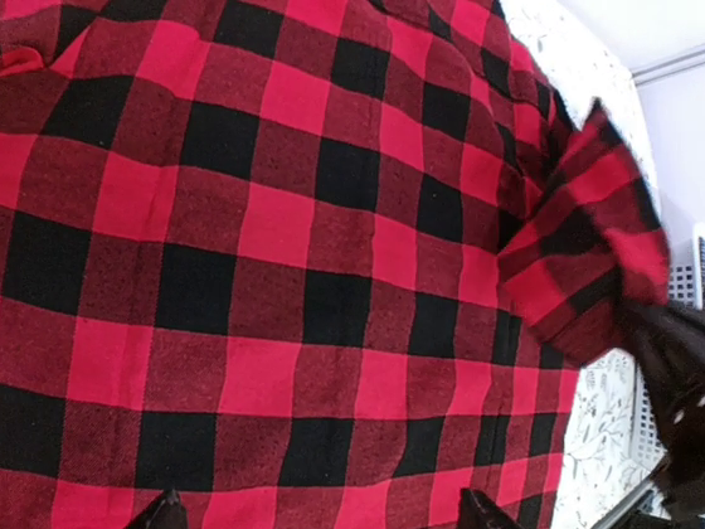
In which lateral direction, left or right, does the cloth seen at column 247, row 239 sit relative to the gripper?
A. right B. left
B.
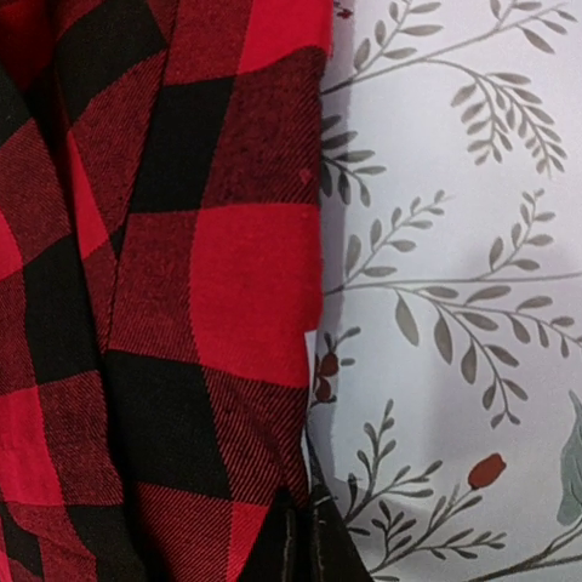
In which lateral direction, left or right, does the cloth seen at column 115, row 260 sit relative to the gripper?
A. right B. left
B.
